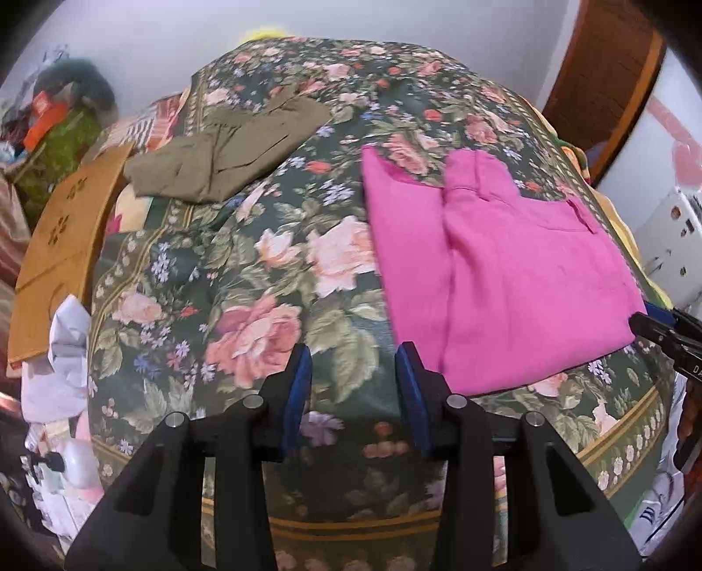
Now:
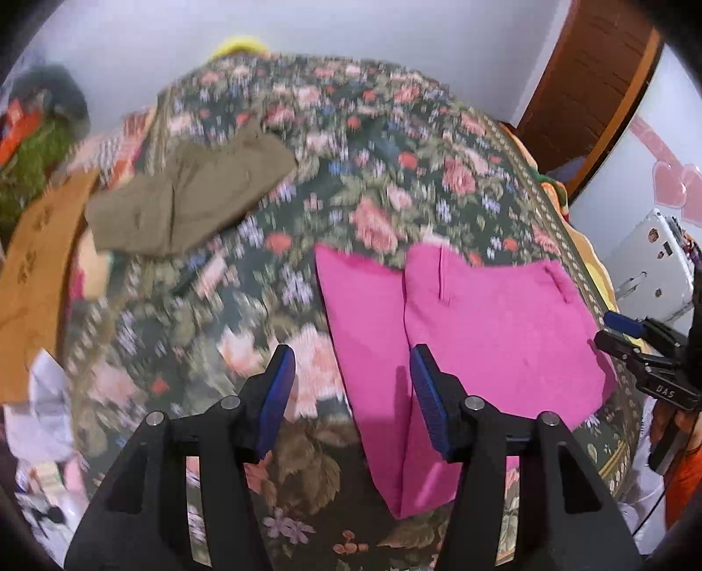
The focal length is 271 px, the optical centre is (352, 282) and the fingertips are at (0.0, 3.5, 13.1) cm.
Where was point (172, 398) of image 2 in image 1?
[198, 320]
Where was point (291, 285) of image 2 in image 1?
[332, 191]
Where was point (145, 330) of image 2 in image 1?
[179, 258]
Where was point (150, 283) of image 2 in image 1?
[188, 220]
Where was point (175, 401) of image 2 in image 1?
[201, 322]
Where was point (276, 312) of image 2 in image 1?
[316, 214]
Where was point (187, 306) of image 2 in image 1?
[224, 231]
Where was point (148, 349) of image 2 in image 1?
[180, 276]
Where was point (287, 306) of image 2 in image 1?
[327, 206]
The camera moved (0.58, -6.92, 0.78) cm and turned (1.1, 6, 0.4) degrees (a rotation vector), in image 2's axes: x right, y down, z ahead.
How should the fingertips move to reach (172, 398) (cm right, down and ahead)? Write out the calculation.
In image 1: (198, 320)
Lens distortion: too large to triangulate
Depth ≈ 19.3 cm
Right of the camera ≈ -16.8 cm
Down from the camera ≈ 10.8 cm
From the fingertips = (right, down, depth) - fingertips = (-16.8, 10.8, 19.3) - (0.0, 3.5, 13.1) = (-16.8, 7.3, 6.2) cm
Would closing now pinch that exact spot? no
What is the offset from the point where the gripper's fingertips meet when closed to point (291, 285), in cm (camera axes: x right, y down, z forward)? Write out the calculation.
In image 1: (332, 191)
Lens distortion: small
Corrected for the turn = (332, 191) rotated by (-1.1, -6, -0.4) degrees = (303, 196)
Parallax in y = 196 - 285 = -89 px
Pixels from centre = 196 - 282 = -86 px
Depth = (focal length * move down - pixels from centre * move ahead) / parallax = (271 * (-6.92) - (-86) * 0.78) / (-89) = (-1875.32 - (-67.08)) / (-89) = -1808.24 / (-89) = 20.3 cm
Right of the camera = (x - centre x) * depth / focal length = (291 - 352) * 20.3 / 271 = -4.6 cm
Down from the camera = (y - centre y) * depth / focal length = (285 - 282) * 20.3 / 271 = 0.2 cm
From the fingertips = (right, down, depth) - fingertips = (-4.6, 0.2, 20.3) - (0.0, 3.5, 13.1) = (-4.6, -3.3, 7.2) cm
Would closing now pinch that exact spot? no
